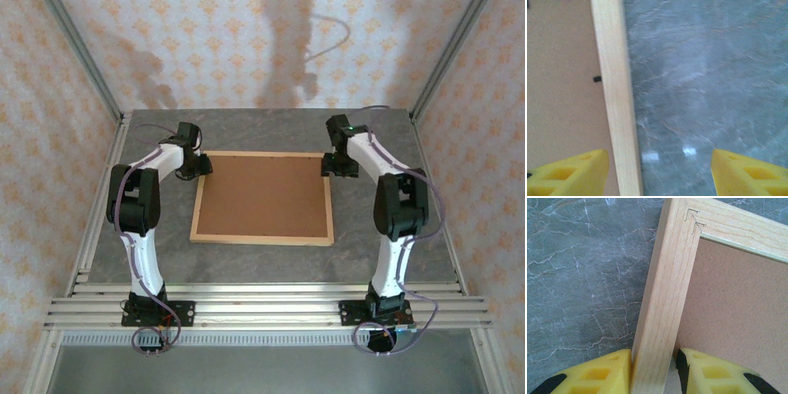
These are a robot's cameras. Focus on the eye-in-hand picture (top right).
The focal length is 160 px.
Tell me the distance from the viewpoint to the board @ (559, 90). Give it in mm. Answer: ~142 millimeters
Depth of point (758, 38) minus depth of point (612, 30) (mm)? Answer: ~34 millimeters
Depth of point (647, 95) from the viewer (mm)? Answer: ~150 millimeters
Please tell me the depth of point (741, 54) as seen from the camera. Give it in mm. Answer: ~146 millimeters
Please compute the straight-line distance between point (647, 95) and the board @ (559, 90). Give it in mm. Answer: ~79 millimeters
